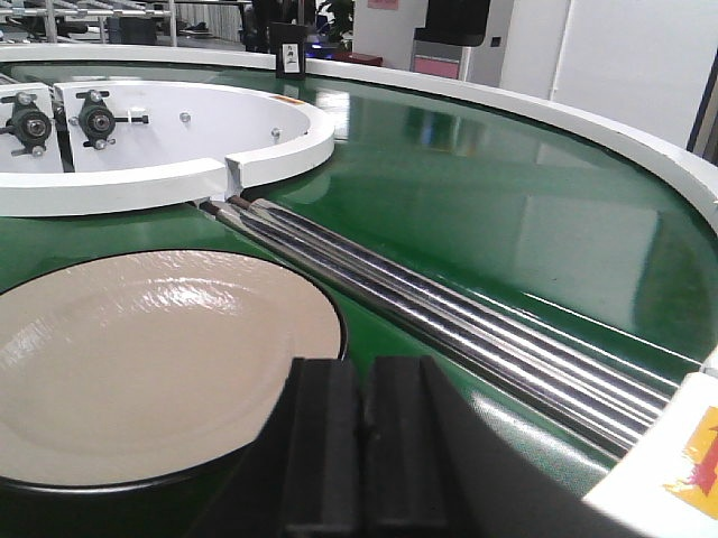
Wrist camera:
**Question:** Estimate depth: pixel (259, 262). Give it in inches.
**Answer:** 16.2in.

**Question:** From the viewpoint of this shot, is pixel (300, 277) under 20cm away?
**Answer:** No.

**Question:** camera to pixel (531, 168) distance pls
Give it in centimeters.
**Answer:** 86.6cm.

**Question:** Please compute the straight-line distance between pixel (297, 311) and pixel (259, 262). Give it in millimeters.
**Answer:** 62mm.

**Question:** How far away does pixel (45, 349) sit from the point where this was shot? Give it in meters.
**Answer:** 0.333m.

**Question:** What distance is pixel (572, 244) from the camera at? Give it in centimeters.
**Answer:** 60.6cm.

